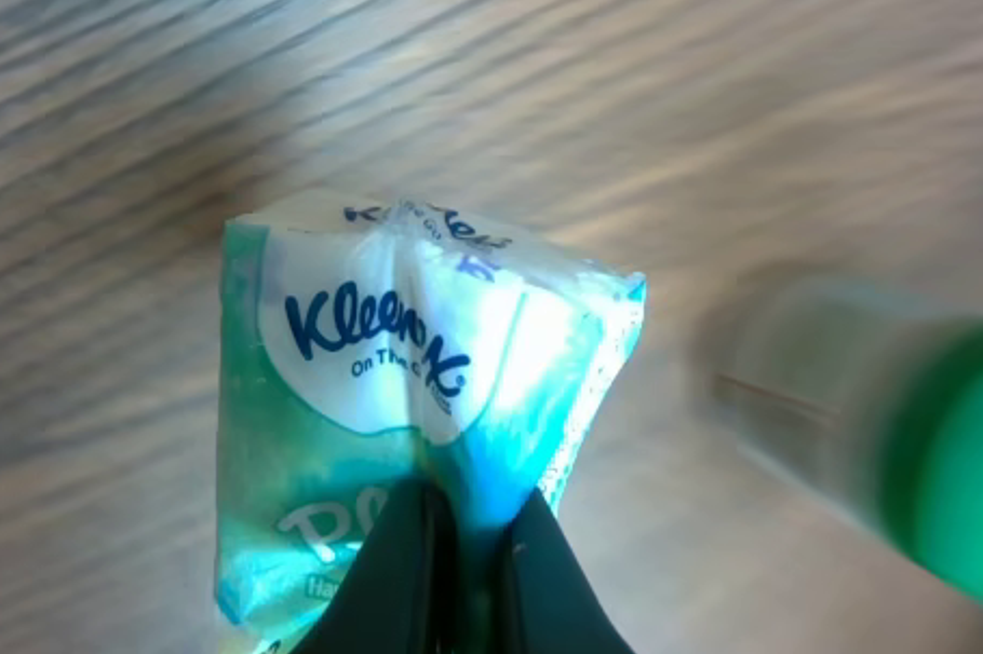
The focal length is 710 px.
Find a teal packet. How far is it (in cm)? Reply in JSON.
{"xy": [428, 339], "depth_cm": 8.3}
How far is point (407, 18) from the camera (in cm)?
17.4
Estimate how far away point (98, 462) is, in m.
0.174
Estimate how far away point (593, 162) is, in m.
0.202
